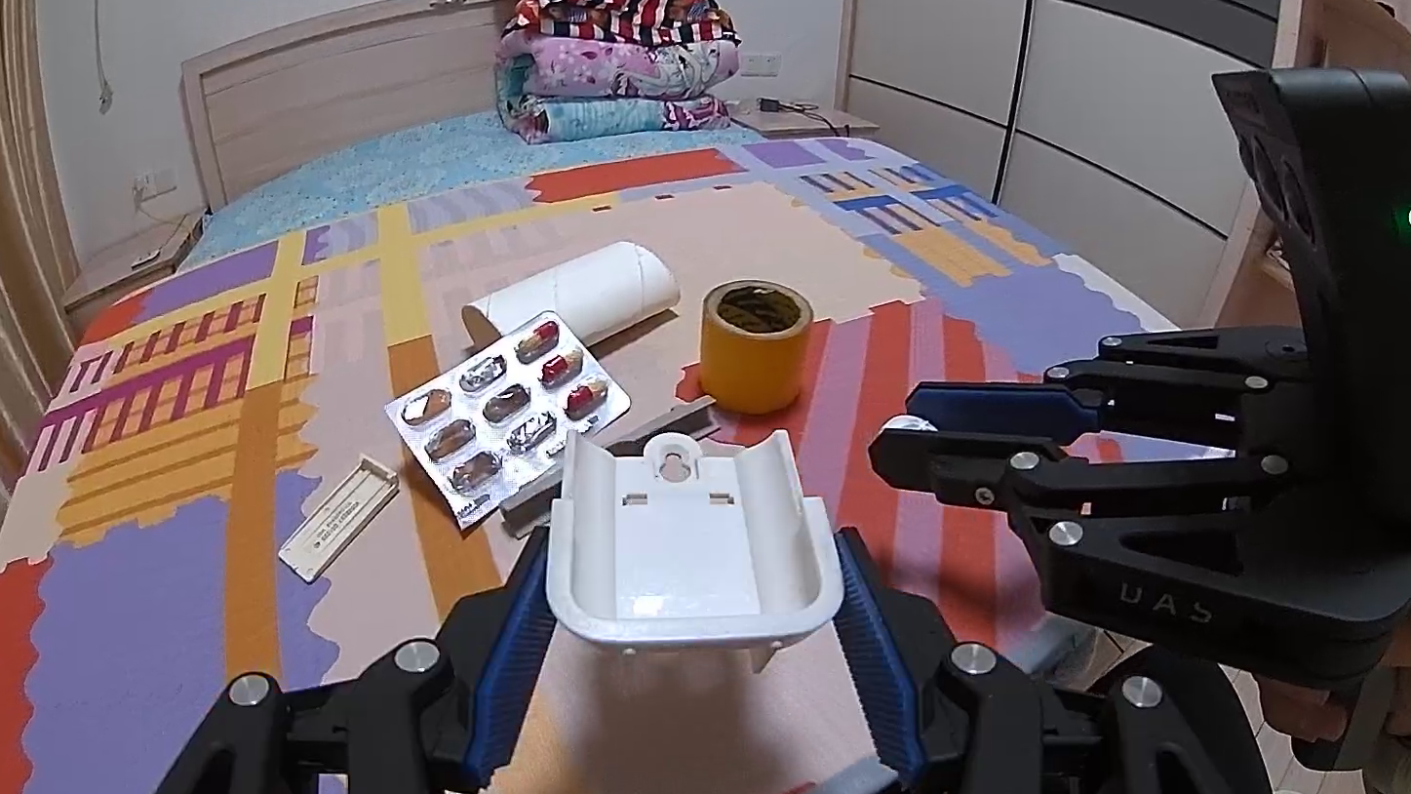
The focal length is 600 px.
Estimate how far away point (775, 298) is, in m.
0.27
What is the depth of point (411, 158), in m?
1.44
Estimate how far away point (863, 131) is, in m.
2.00
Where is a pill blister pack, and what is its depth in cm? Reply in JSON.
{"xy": [508, 411], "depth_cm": 23.6}
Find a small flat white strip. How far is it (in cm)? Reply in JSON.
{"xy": [338, 522], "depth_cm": 20.2}
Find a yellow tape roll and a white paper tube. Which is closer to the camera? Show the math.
Yellow tape roll: at (759, 361), depth ≈ 24.5 cm
White paper tube: at (575, 298), depth ≈ 27.7 cm
Comparison: 24.5 < 27.7
Closer: yellow tape roll
